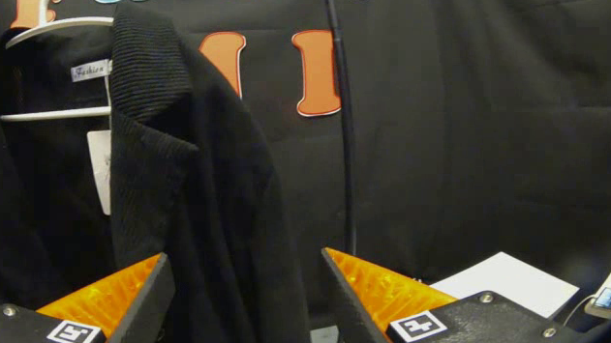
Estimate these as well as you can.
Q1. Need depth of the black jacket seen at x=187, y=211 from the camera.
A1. approximately 20.9 cm

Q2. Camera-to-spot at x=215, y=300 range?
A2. approximately 24.3 cm

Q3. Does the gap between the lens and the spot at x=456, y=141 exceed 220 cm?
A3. no

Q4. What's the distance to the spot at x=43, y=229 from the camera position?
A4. approximately 24.0 cm

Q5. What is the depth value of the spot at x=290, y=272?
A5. approximately 25.3 cm

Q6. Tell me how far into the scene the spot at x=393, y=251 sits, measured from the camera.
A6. approximately 135.9 cm

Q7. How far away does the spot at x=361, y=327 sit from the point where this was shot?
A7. approximately 9.2 cm

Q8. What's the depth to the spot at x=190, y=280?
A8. approximately 21.9 cm

